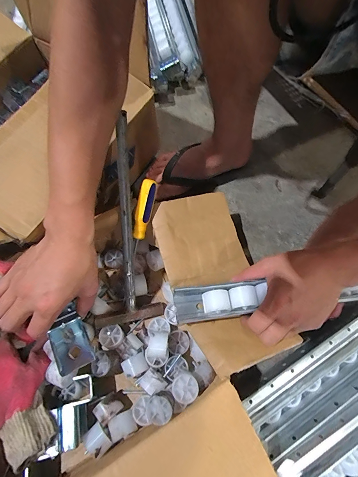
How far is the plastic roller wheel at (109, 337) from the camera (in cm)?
39.5
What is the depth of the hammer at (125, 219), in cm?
37.2
